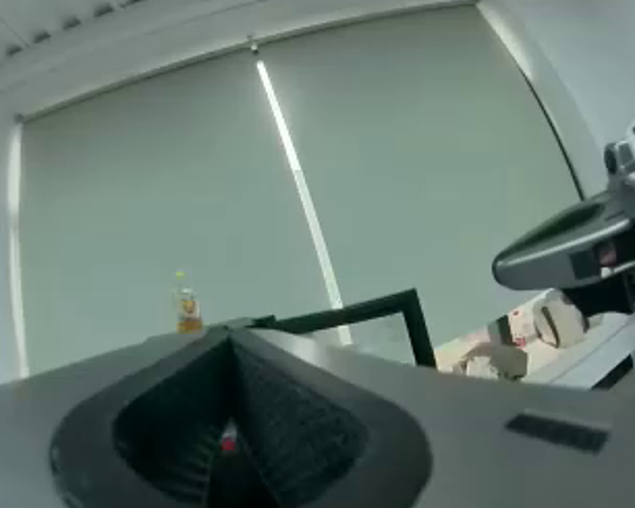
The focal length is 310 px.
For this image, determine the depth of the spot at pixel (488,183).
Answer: Approx. 69.9 inches
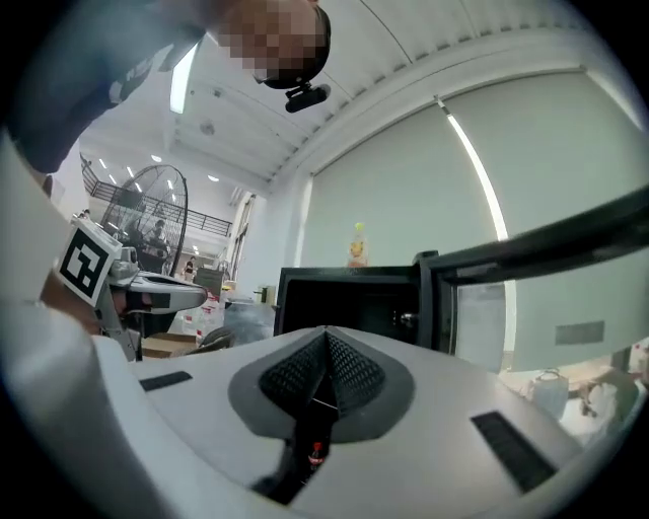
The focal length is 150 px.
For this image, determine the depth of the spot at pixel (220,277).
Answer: Approx. 92.4 inches
